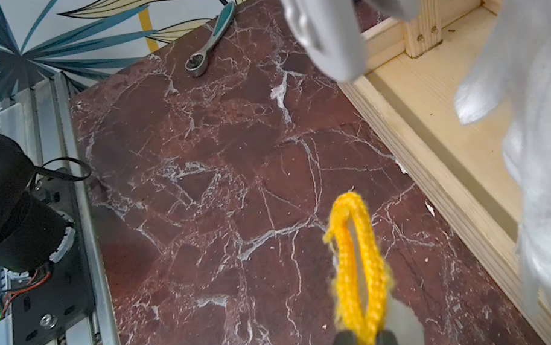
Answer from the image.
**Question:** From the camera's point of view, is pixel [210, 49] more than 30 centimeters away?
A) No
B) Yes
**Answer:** B)

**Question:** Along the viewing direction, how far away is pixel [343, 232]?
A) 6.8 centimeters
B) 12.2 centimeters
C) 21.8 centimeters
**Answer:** B)

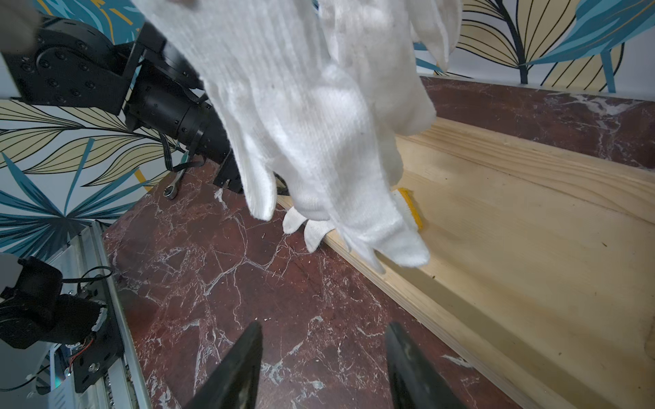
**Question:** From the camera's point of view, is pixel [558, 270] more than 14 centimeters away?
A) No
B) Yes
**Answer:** B)

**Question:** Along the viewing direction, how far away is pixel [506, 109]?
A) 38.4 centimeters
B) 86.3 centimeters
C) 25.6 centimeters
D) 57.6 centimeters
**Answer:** A)

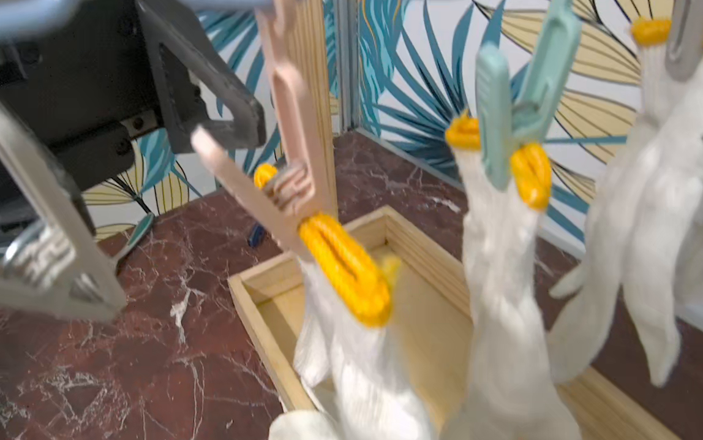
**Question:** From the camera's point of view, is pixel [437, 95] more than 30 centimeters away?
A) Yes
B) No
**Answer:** A)

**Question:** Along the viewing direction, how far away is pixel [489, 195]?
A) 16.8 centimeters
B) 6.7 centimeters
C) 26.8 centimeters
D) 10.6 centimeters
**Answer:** A)

